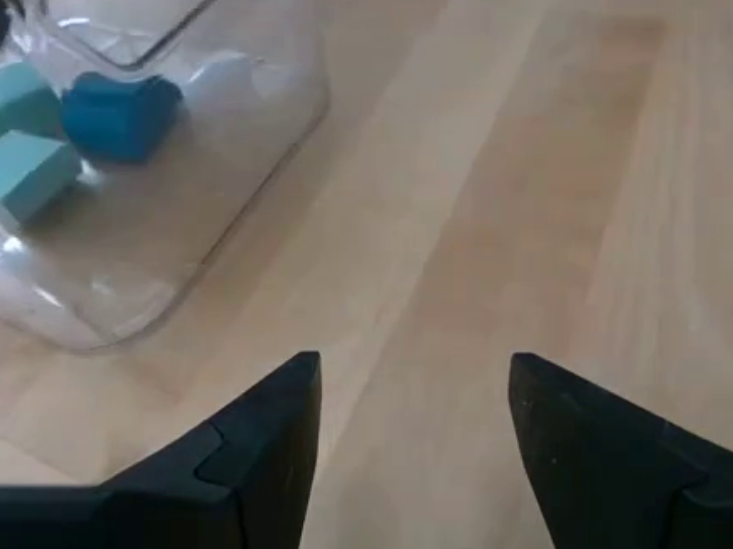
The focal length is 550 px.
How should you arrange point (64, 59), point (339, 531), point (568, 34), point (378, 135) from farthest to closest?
point (64, 59), point (568, 34), point (378, 135), point (339, 531)

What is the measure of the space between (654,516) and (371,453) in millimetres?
84

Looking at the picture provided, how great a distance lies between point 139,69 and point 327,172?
4.62 inches

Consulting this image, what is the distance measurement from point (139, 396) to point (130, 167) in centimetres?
9.9

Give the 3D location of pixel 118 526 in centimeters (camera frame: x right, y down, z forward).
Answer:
(-1.7, 1.8, 3.7)

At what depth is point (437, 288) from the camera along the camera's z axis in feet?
0.533

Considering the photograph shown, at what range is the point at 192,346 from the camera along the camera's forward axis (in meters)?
0.161

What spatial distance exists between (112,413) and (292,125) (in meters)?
0.123

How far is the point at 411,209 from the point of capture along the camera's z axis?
18.2 centimetres

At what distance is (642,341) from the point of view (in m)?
0.145

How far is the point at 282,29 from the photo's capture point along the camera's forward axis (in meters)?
0.255

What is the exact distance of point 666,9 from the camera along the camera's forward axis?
0.754 ft

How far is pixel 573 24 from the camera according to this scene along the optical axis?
0.231 meters

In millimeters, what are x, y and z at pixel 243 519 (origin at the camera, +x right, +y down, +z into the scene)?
(-14, 28, 61)

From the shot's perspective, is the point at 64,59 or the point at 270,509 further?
the point at 64,59

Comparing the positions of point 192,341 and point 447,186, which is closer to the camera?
point 192,341

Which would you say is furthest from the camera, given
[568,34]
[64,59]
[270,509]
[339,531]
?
[64,59]

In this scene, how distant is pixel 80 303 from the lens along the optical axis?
175 mm

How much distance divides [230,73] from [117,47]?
6.7 cm

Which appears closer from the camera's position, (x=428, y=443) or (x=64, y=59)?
(x=428, y=443)

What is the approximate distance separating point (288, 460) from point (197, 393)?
0.266 feet

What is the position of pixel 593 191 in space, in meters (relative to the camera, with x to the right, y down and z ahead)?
(0.074, -0.027, 0.177)

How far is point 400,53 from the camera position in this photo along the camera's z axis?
234 mm
